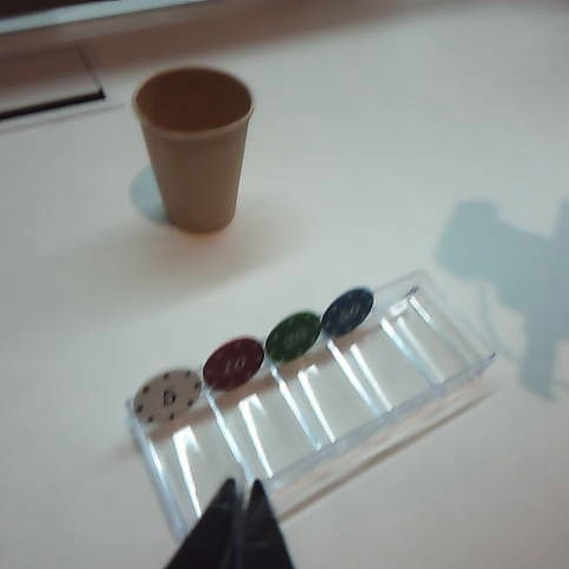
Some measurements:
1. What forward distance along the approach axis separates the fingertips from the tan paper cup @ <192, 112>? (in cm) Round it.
The tan paper cup @ <192, 112> is 32 centimetres ahead.
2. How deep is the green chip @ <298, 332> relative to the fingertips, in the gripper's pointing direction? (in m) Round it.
0.20 metres from the fingertips.
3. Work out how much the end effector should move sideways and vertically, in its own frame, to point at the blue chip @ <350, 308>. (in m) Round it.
The alignment correction needed for the blue chip @ <350, 308> in the gripper frame is 0.04 metres to the right and 0.09 metres down.
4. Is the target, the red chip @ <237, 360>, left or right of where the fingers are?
Should be left.
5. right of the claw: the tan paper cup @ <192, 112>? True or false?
false
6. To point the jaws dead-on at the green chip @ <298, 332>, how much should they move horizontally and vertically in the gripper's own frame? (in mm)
The sideways and vertical offset from the gripper's axis to the green chip @ <298, 332> is 10 millimetres to the right and 100 millimetres down.
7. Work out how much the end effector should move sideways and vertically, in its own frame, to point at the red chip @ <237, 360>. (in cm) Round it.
Aligning the claw with the red chip @ <237, 360> in gripper coordinates takes 2 centimetres to the left and 11 centimetres down.
